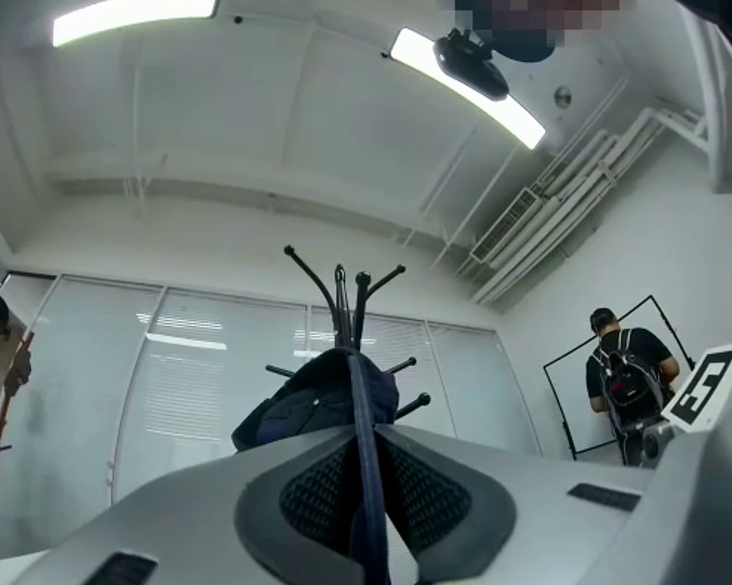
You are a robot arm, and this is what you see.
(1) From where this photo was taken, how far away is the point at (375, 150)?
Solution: 1.763 metres
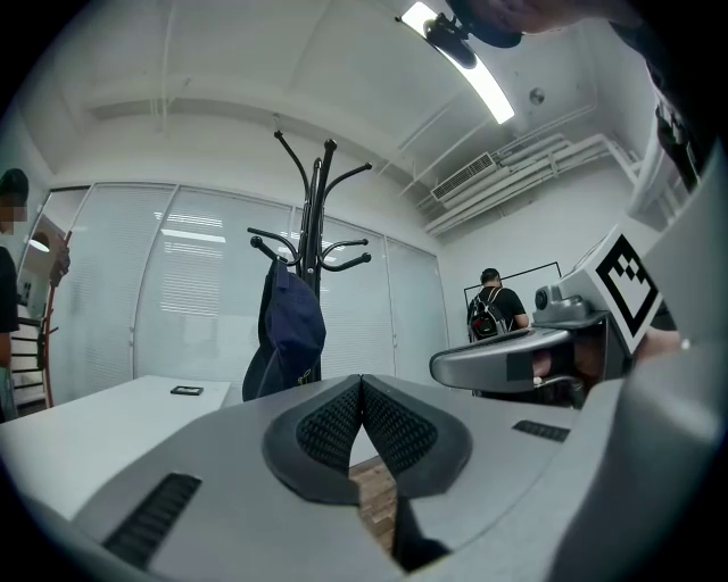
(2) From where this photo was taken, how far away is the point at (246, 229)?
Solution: 1.126 metres
